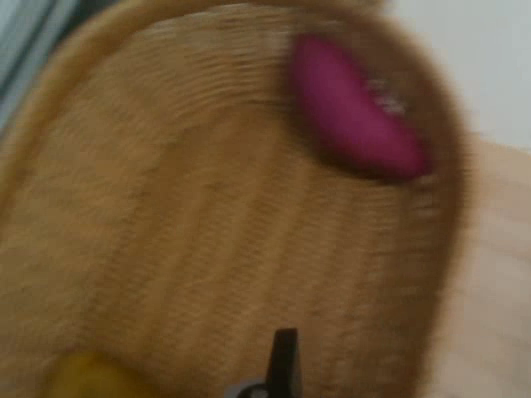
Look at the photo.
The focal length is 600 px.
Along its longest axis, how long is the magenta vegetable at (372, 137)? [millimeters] 105
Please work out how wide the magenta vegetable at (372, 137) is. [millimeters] 42
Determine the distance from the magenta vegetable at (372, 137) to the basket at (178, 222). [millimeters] 134
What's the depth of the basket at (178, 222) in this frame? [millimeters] 386
